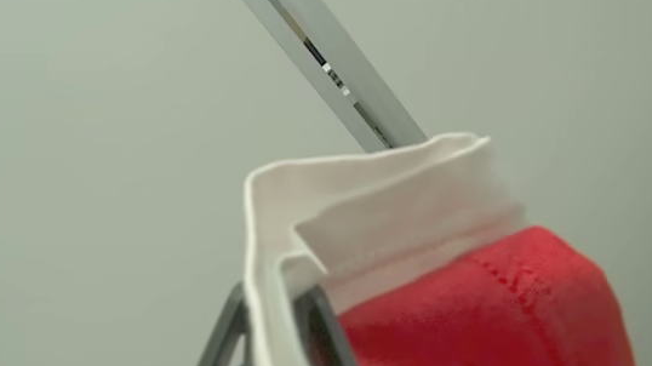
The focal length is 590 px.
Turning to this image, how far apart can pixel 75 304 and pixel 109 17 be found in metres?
0.287

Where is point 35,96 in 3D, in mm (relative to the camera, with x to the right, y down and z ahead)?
(-271, -83, 551)

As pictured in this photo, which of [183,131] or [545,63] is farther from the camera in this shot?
[545,63]

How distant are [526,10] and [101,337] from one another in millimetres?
739

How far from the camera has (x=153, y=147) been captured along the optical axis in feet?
1.969

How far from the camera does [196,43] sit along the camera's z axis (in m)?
0.650

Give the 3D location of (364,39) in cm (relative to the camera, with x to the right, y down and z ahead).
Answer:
(4.4, -17.0, 77.1)

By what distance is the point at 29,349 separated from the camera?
1.611 ft

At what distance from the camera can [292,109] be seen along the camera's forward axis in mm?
695

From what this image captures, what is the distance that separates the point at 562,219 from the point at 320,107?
40.3 cm

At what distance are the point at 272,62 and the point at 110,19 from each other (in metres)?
0.177

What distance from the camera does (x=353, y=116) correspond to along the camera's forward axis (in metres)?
0.743

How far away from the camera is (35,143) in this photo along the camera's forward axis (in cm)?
54.0

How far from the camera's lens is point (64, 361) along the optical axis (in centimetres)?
50.5

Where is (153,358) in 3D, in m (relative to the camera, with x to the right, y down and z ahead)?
(-0.169, 0.169, 0.549)

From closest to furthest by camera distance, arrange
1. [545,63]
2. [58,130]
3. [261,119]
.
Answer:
[58,130]
[261,119]
[545,63]

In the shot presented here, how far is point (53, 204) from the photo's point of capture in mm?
535

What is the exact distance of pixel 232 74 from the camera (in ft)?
2.181

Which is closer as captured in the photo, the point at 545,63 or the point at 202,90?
the point at 202,90

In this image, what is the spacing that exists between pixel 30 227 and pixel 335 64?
0.399 metres

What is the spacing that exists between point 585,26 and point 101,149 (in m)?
0.760

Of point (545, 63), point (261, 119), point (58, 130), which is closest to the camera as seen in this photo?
point (58, 130)
